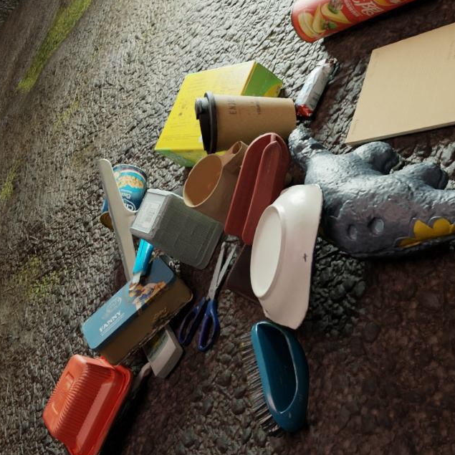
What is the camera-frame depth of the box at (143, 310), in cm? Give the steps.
Edges: (92, 350), (175, 275)
Actual size across the line of sight ≈ 17.3 cm
Size in the image = √((175 − 92)² + (350 − 275)²) = 112 px
Focal length ≈ 660 px
Distance from the camera = focal length × actual size / size in the image = 660 × 17.3 / 112 = 101.9 cm
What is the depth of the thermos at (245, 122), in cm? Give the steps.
Edges: (199, 125), (295, 107)
Actual size across the line of sight ≈ 14.1 cm
Size in the image = √((295 − 199)² + (125 − 107)²) = 98 px
Distance from the camera = focal length × actual size / size in the image = 660 × 14.1 / 98 = 95.0 cm
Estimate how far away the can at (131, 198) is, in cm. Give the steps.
Edges: (130, 164), (111, 230)
Actual size across the line of sight ≈ 13.0 cm
Size in the image = √((130 − 111)² + (230 − 164)²) = 69 px
Distance from the camera = focal length × actual size / size in the image = 660 × 13.0 / 69 = 124.3 cm
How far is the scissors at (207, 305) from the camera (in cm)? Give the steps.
Edges: (237, 242), (184, 347)
Actual size across the line of sight ≈ 17.0 cm
Size in the image = √((237 − 184)² + (347 − 242)²) = 118 px
Distance from the camera = focal length × actual size / size in the image = 660 × 17.0 / 118 = 95.1 cm
